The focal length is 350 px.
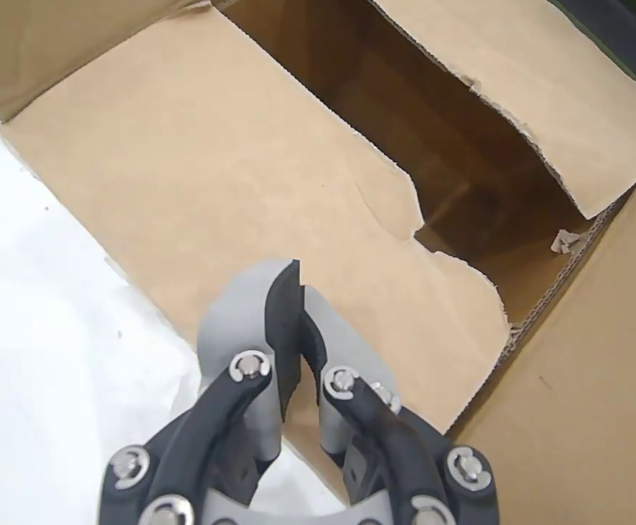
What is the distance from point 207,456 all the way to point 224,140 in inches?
5.40

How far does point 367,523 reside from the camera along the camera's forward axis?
5.7cm

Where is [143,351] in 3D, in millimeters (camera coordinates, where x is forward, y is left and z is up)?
(275, 146, -73)

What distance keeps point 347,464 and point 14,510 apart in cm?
30.4

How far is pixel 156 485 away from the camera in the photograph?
6.0 centimetres

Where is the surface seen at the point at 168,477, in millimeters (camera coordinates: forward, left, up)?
(61, 29, -41)

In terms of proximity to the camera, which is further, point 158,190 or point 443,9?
point 443,9

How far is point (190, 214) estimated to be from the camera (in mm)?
149

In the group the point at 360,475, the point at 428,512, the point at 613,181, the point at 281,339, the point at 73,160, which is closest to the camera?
the point at 428,512

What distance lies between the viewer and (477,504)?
62 mm

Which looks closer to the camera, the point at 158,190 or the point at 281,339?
the point at 281,339

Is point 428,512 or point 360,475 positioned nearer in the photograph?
point 428,512

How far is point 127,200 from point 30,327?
21.1 cm

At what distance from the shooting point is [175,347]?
0.28 m

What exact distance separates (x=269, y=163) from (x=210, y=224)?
4.0 centimetres

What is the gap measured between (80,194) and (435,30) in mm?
201

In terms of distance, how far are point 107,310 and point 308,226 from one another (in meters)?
0.22

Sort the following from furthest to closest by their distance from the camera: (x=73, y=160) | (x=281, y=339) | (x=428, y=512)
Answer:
(x=73, y=160)
(x=281, y=339)
(x=428, y=512)

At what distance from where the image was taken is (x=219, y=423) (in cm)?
7.2

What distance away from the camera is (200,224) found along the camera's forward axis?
0.15 metres

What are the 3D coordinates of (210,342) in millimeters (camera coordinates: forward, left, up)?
(93, 30, -22)

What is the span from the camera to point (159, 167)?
153 mm

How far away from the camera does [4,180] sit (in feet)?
0.97
